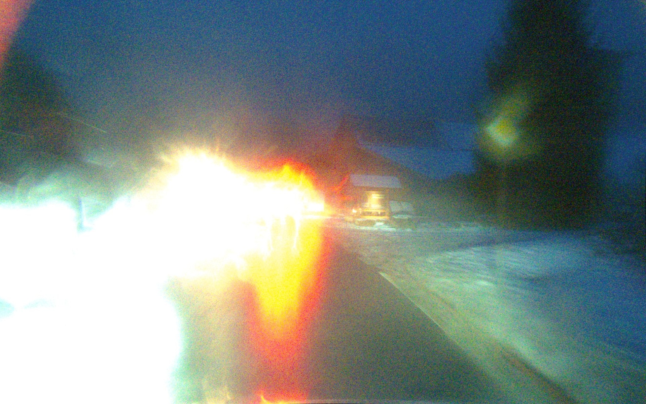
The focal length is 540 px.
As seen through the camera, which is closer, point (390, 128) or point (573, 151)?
point (573, 151)

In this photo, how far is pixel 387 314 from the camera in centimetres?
719

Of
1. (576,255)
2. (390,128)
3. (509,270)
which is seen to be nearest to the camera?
(509,270)

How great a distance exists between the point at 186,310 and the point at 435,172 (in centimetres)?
2991

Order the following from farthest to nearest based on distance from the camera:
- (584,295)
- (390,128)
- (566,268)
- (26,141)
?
(390,128)
(26,141)
(566,268)
(584,295)

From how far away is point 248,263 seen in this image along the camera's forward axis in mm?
12489

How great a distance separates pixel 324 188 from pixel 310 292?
46.6 m

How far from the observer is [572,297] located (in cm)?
894

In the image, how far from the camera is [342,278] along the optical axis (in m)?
10.2

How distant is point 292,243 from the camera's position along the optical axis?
85.0ft

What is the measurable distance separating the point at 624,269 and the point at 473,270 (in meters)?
4.32

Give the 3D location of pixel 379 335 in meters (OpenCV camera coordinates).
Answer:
(0.57, 1.46, 6.07)

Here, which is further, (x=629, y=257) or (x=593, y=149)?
(x=593, y=149)

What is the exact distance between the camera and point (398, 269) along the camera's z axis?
1159 centimetres

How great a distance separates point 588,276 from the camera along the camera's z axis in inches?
500

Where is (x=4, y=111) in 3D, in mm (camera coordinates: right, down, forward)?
(-14951, -3841, 25107)

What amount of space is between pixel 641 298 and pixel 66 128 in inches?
1443

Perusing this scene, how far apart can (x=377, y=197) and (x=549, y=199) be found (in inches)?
395

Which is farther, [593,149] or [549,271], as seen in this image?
[593,149]

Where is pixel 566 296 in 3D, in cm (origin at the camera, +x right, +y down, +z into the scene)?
(404, 158, 920)

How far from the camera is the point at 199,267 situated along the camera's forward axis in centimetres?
1190

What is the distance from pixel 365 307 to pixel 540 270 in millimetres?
7326

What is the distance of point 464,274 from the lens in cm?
995
